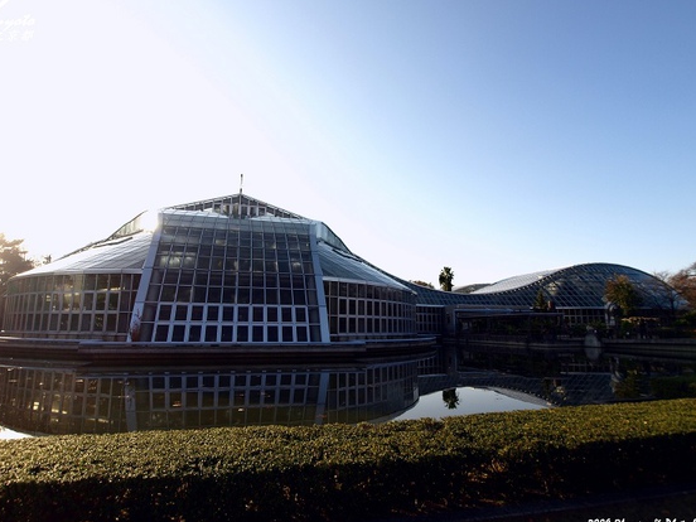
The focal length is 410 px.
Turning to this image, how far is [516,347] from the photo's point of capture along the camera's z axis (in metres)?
48.0

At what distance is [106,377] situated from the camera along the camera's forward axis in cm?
2096

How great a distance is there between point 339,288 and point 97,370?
19.6m

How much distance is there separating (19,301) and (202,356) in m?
22.1

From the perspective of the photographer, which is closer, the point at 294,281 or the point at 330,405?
the point at 330,405

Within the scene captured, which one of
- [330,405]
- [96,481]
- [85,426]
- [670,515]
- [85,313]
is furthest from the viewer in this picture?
[85,313]

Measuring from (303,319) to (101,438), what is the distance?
25.5 metres

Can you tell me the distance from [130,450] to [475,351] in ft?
150

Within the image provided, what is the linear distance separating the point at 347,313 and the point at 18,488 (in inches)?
1262

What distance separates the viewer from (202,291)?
32.3 m

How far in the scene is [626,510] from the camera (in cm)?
657

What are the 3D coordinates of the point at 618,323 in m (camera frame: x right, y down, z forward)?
(32.46, 7.52, 50.23)

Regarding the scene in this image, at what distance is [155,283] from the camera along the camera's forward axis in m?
32.4

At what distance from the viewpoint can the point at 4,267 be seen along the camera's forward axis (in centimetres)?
6108

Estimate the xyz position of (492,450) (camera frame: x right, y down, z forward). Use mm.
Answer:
(2342, 3084, 6753)

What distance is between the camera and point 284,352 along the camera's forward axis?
28.7m

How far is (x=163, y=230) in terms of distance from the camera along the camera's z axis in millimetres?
38031

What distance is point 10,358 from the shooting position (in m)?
29.1

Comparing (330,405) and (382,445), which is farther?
(330,405)

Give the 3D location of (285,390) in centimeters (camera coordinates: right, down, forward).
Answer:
(-282, 583, 1861)

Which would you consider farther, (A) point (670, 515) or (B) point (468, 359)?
(B) point (468, 359)

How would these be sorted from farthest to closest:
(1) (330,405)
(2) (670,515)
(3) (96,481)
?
(1) (330,405) → (2) (670,515) → (3) (96,481)

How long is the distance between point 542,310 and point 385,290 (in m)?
29.8
